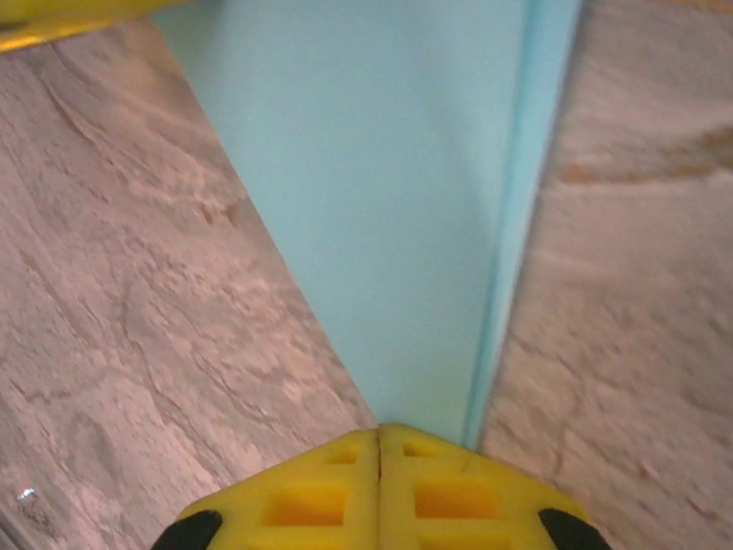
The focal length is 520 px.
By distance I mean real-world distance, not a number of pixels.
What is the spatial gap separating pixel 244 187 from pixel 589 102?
0.213 ft

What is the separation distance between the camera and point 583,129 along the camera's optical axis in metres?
0.064

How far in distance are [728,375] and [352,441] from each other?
0.178 feet

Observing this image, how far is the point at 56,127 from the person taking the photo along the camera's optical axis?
5.39 inches

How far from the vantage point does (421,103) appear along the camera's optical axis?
75mm

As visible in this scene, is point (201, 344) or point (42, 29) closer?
point (42, 29)

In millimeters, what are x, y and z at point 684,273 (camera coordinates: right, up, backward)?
(39, 0, -62)

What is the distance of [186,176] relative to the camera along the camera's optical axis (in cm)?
11.1

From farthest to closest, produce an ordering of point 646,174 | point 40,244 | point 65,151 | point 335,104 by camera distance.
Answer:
1. point 40,244
2. point 65,151
3. point 335,104
4. point 646,174

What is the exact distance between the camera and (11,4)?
0.065 m

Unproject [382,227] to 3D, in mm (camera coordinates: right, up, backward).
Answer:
(3, 8, -84)

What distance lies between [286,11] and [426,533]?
81 millimetres

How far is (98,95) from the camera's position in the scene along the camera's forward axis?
4.83 inches

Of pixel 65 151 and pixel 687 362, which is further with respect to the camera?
pixel 65 151

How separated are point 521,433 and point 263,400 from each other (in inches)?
2.28

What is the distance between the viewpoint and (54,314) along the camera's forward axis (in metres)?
0.163

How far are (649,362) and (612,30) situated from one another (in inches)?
1.65

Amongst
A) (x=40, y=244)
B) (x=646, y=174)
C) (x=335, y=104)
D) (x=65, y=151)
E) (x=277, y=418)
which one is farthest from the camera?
(x=40, y=244)

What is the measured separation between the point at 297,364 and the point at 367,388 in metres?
0.018

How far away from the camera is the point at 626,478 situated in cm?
7.2

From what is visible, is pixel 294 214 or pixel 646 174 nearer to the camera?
pixel 646 174

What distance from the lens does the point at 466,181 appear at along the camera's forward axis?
0.074 metres

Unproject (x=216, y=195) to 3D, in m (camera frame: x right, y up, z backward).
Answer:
(-0.031, 0.016, -0.107)
